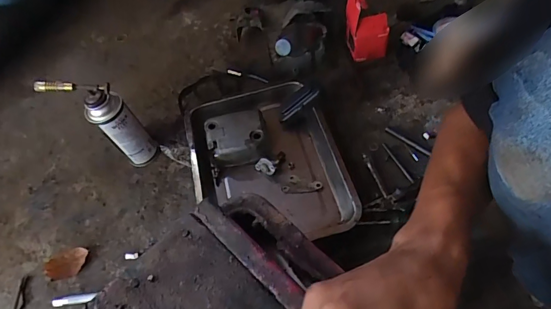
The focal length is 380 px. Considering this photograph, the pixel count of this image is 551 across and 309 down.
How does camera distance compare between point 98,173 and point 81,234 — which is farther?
point 98,173

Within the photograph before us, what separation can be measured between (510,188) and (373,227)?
0.398m

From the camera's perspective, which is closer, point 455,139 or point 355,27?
point 455,139

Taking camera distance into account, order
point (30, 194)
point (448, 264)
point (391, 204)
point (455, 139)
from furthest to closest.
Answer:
point (30, 194) → point (391, 204) → point (455, 139) → point (448, 264)

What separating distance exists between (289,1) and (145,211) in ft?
1.869

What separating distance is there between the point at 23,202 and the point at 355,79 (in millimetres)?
745

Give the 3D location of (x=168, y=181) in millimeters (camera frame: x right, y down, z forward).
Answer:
(-212, 53, 759)

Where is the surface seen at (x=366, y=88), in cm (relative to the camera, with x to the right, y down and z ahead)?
(19.5, -14.1, 81.8)

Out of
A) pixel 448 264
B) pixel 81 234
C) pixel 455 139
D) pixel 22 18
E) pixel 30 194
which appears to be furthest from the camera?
pixel 22 18

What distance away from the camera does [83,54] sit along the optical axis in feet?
3.330

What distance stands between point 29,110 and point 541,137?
3.508ft

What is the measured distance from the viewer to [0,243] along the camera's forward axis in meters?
0.745

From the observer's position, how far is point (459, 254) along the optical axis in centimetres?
26.6

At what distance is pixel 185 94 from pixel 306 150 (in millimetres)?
321

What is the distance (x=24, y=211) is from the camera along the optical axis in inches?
30.69

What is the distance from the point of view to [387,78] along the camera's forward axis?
828 millimetres

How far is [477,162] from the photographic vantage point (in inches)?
13.78

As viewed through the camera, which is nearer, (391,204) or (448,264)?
(448,264)

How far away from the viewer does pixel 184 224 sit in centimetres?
38.1

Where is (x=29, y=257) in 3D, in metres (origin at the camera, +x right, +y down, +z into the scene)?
(-0.461, 0.193, 0.717)

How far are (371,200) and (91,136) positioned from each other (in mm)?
644

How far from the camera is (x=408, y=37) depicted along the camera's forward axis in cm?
84.1

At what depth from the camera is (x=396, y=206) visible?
0.648 meters
